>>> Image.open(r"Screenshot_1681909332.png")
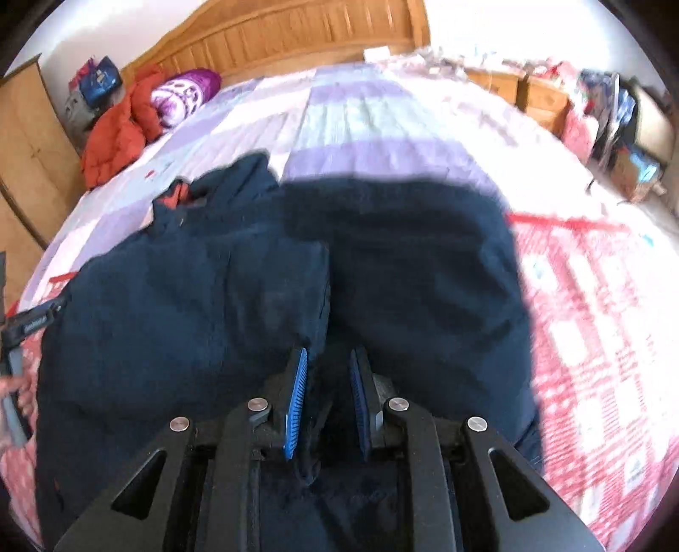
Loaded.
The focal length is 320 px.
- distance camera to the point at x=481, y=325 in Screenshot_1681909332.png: 11.4 centimeters
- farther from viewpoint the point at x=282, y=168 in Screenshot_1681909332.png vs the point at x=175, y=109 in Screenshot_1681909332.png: The point at x=175, y=109 in Screenshot_1681909332.png
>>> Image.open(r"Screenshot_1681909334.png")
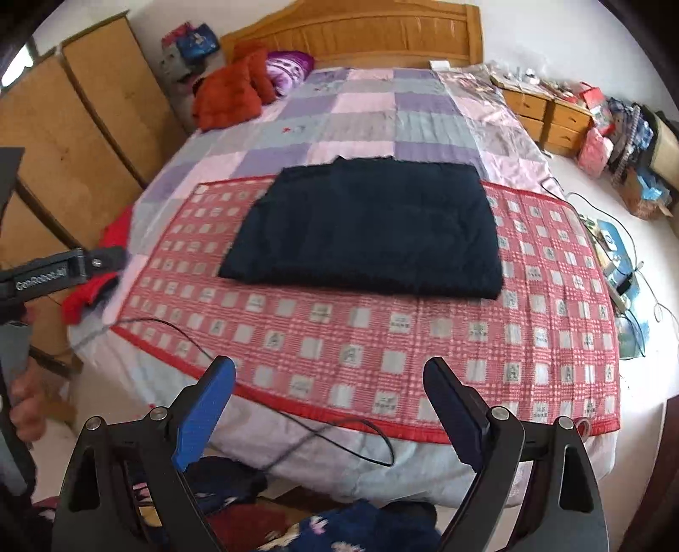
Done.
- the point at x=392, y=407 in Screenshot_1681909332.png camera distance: 7.2 centimeters
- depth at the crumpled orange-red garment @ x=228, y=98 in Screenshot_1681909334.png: 124.2 centimeters
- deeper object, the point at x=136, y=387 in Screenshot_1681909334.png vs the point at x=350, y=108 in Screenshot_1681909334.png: The point at x=350, y=108 in Screenshot_1681909334.png
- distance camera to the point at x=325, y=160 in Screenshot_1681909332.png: 39.2 centimeters
